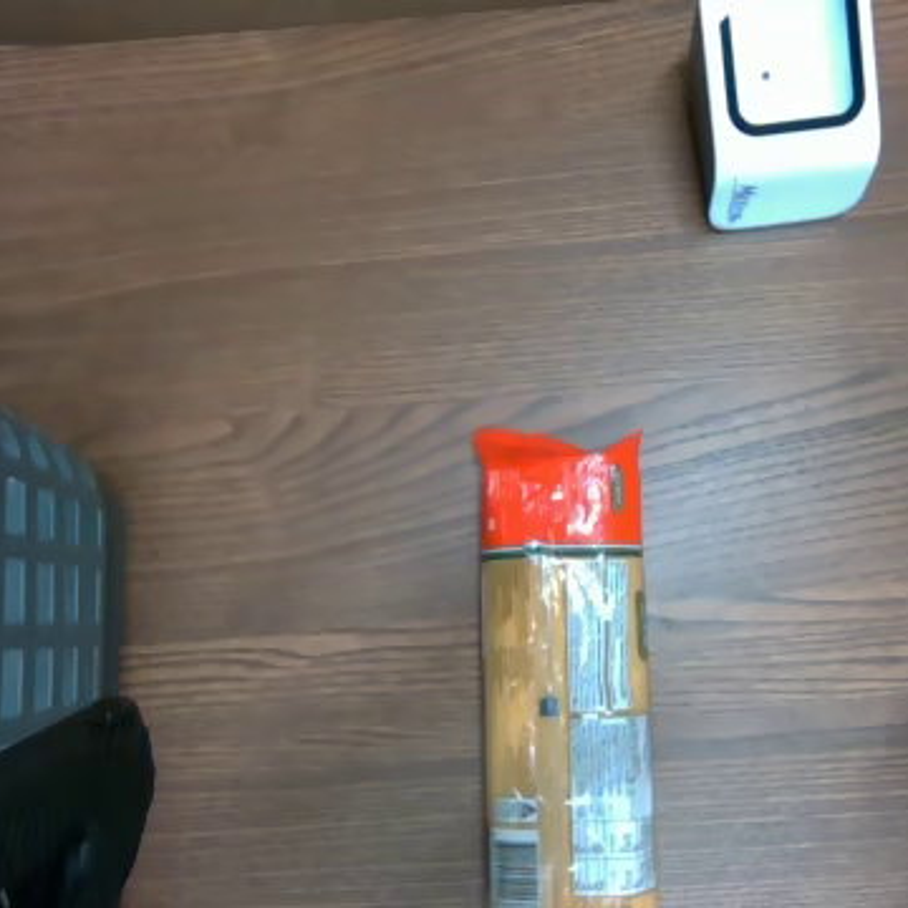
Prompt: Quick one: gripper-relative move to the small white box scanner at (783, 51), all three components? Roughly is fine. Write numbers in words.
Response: right: one hundred eleven millimetres; up: seventy-five millimetres; forward: four hundred five millimetres

